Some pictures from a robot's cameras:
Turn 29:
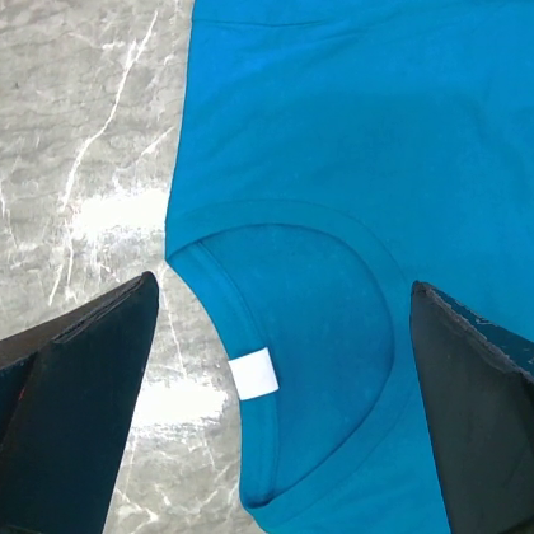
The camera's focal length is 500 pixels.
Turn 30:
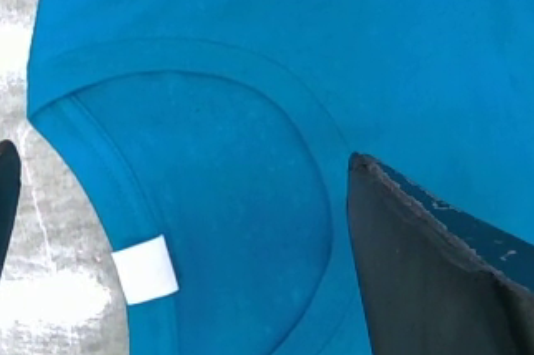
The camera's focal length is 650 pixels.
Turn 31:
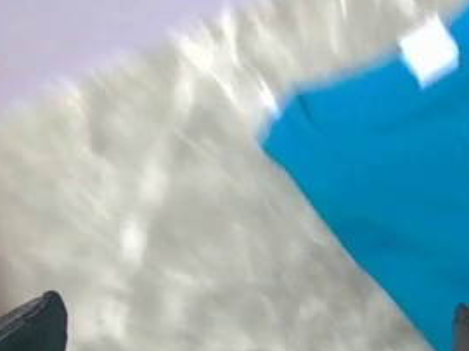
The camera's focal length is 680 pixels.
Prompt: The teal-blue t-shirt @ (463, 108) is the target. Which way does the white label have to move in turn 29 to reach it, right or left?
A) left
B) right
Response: B

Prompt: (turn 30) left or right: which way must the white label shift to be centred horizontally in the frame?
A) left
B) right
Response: B

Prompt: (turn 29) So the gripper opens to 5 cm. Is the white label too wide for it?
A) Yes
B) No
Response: B

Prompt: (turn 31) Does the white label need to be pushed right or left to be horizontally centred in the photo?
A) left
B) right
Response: A

